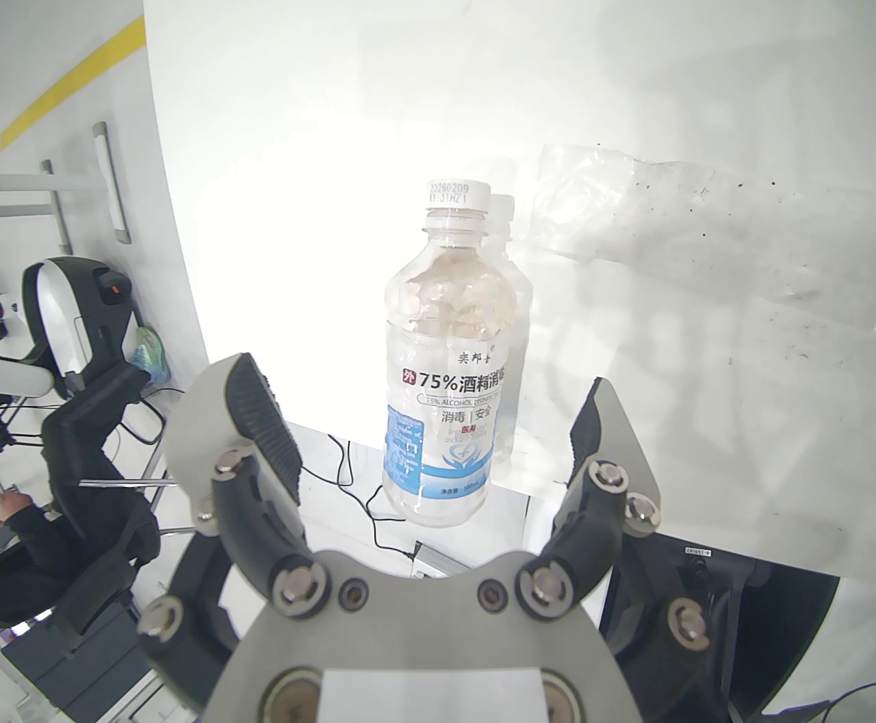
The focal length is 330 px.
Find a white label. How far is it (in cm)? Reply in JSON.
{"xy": [445, 385], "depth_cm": 15.2}
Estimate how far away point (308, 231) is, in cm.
22.9
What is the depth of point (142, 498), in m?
1.188
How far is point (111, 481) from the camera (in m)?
1.095
